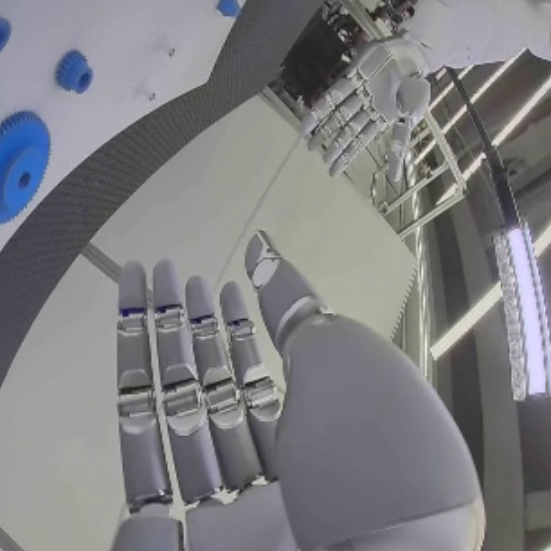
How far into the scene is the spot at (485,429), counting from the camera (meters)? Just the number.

1.30

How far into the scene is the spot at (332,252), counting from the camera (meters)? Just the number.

1.28

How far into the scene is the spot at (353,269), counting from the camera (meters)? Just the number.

1.28

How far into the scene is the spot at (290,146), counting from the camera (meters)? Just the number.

1.33

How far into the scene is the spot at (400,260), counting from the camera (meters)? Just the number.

1.32

